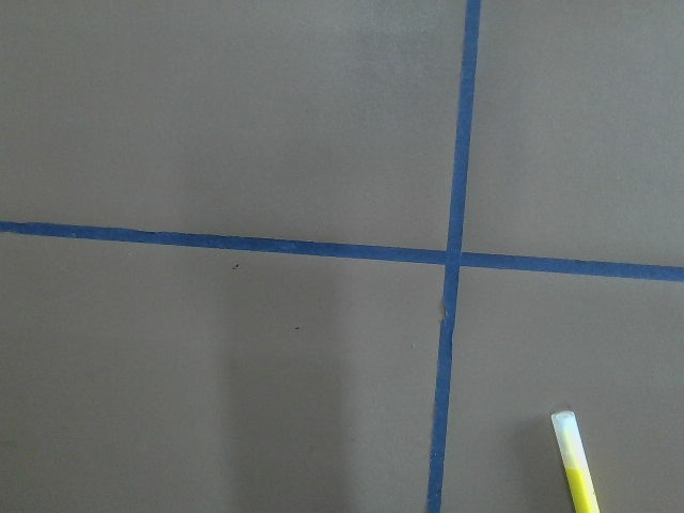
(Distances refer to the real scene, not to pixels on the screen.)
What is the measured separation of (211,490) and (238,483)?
0.88 inches

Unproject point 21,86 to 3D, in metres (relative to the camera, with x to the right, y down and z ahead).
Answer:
(-0.250, -0.131, 0.382)

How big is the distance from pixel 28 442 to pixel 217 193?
247 mm

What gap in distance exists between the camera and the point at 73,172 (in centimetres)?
38.0

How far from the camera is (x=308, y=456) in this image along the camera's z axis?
368 millimetres

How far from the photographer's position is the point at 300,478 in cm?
36.8

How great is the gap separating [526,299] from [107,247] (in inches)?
12.39

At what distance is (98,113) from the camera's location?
377 mm

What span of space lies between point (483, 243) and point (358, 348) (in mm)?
119

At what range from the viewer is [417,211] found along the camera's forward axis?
358 mm

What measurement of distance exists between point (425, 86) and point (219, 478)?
1.079ft

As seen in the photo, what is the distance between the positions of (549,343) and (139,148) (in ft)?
1.100

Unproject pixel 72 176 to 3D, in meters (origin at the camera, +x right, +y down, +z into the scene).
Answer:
(-0.209, -0.060, 0.380)

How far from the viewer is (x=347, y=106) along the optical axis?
0.361 metres

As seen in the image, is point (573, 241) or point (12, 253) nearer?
point (573, 241)

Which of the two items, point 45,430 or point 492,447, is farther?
point 45,430

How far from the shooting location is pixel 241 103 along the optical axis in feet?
1.207

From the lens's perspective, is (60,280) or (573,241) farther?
(60,280)

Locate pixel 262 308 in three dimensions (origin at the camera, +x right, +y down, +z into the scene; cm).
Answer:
(-6.0, 4.0, 36.9)

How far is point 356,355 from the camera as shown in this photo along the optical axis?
1.192 ft

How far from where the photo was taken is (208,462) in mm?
374
